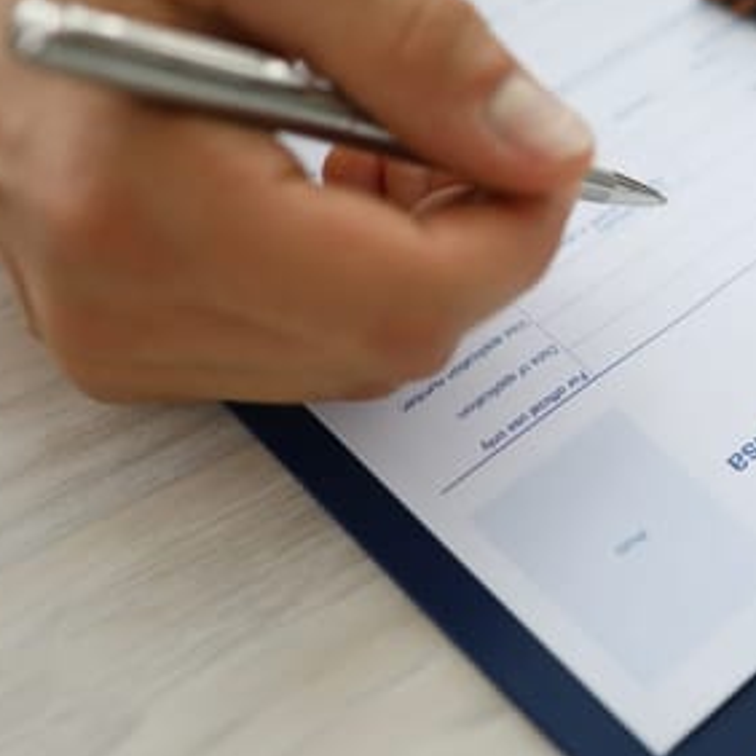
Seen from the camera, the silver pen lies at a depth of 416 millimeters.
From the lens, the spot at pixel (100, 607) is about 474 millimeters away.
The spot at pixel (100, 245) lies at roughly 431 millimeters from the camera.
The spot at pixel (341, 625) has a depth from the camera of 476 millimeters.
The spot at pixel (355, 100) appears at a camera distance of 439 millimeters.
